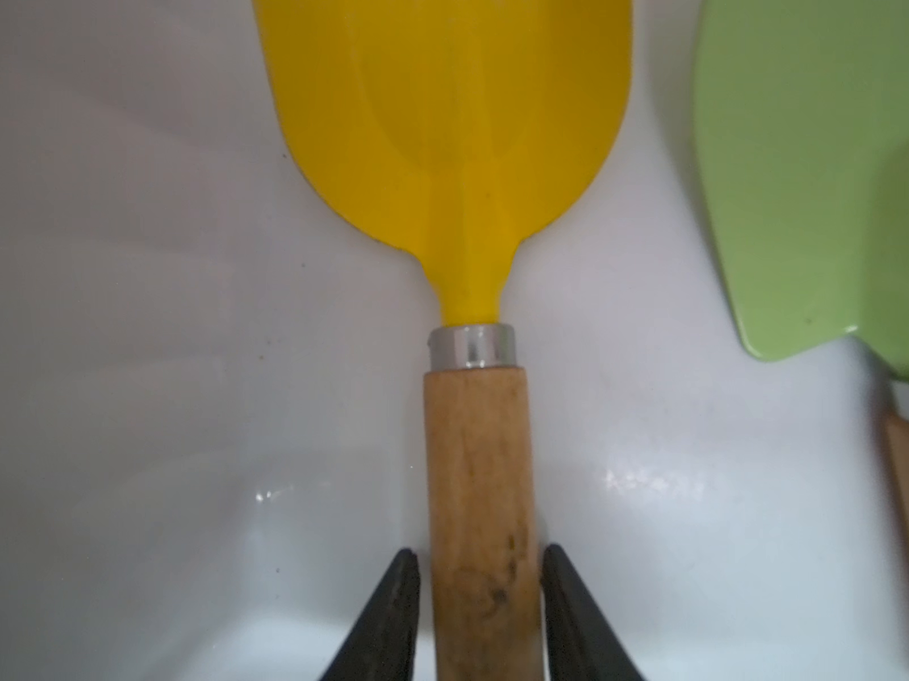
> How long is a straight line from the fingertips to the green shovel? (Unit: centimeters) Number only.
11.8
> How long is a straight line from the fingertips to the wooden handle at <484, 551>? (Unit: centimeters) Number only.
2.7
